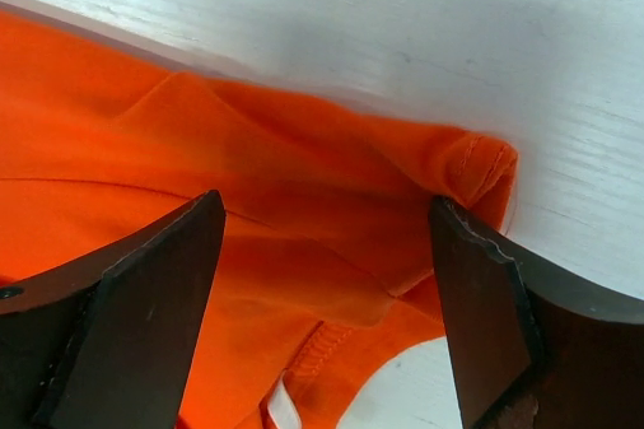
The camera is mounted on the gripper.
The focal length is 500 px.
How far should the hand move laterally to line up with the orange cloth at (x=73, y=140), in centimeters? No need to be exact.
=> The lateral offset of the orange cloth at (x=73, y=140) from the gripper fingertips is 9cm to the left.
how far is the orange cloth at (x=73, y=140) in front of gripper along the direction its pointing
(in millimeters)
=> The remaining forward travel before the fingers are even with the orange cloth at (x=73, y=140) is 26mm.
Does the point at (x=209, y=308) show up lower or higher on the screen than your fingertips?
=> In the shot, the point at (x=209, y=308) appears lower than the fingertips.
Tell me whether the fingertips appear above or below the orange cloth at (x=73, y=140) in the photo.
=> In the photo, the fingertips are below the orange cloth at (x=73, y=140).
